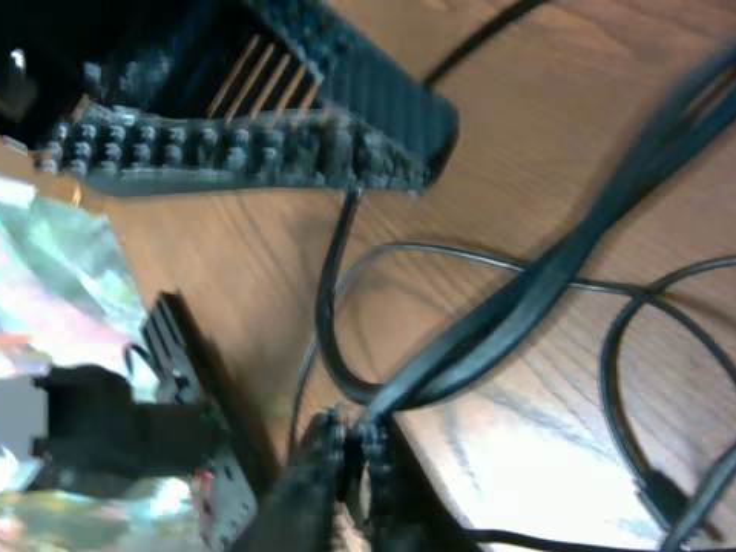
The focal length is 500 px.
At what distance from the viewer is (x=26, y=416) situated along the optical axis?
0.315 metres

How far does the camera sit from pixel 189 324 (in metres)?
0.544

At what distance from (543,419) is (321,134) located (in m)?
0.233

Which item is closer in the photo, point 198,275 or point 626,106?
point 626,106

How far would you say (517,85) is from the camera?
1.086ft

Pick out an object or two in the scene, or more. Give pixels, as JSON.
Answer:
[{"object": "black cable", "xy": [529, 284]}]

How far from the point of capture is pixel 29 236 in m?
0.815

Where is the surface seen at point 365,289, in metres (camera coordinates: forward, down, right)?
(0.382, 0.010, -0.002)

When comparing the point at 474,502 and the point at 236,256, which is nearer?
the point at 474,502

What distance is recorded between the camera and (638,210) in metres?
0.265

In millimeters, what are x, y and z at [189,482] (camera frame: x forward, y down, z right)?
(406, 172, -149)

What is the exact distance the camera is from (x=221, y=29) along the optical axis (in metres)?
0.105

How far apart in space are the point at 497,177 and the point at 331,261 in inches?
6.01

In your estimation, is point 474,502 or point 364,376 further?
point 364,376

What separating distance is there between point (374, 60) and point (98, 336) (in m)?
1.048

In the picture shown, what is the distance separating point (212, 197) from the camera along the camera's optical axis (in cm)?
57.7

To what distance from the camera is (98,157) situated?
97 millimetres

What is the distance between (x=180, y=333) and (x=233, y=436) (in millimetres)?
151
